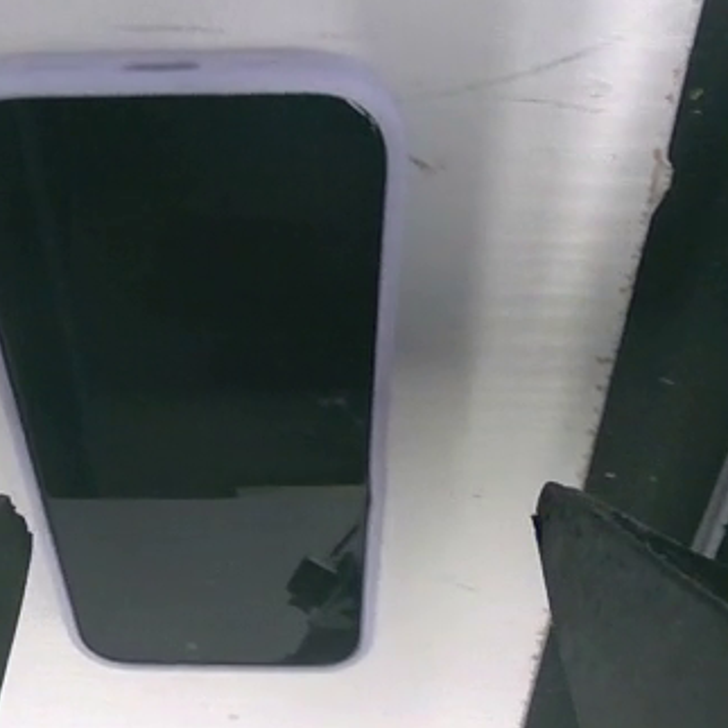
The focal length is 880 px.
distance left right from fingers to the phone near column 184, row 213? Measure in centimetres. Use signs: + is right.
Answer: -1.7
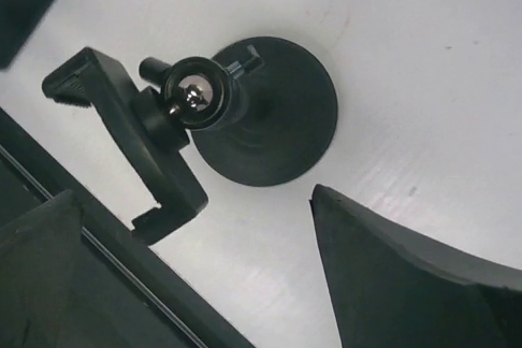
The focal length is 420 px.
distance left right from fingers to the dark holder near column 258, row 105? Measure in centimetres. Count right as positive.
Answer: 4.3
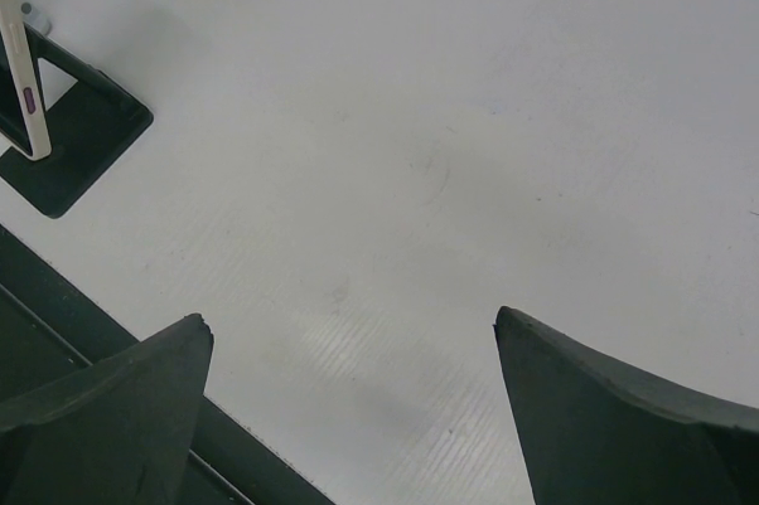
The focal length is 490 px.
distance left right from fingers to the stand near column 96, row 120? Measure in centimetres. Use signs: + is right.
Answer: -20.6
